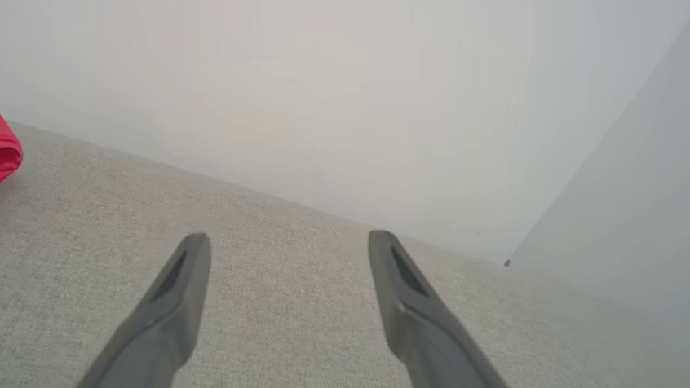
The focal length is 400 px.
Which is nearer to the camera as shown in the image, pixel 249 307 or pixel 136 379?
pixel 136 379

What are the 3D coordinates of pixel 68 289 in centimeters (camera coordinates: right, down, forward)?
(-17.4, 6.1, 23.5)

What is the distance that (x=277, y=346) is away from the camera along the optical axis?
10.47 inches

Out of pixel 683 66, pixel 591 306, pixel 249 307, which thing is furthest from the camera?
pixel 683 66

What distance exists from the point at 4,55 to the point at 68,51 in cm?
9.0

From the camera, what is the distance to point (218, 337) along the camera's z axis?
25.2 centimetres

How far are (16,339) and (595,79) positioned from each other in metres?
0.79

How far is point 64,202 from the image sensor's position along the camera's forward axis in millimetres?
298

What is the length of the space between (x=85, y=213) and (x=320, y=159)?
406mm

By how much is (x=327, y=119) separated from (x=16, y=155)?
1.415 ft

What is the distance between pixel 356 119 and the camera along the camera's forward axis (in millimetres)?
633

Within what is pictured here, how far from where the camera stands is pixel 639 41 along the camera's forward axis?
649 millimetres

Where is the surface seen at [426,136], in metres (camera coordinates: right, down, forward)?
(0.132, -0.095, 0.674)

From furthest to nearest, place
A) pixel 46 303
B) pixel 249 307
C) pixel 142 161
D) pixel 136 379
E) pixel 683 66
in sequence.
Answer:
pixel 683 66, pixel 142 161, pixel 249 307, pixel 46 303, pixel 136 379

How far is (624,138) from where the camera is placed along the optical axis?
748 millimetres

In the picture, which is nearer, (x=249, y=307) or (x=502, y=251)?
(x=249, y=307)

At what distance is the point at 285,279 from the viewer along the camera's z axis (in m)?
0.32

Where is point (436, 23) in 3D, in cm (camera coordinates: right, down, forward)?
(12.9, -24.3, 57.7)

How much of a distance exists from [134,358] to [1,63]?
2.110ft

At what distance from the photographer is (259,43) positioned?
1.784ft

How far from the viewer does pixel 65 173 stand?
1.085 feet

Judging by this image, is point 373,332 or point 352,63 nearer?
point 373,332

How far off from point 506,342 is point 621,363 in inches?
5.87
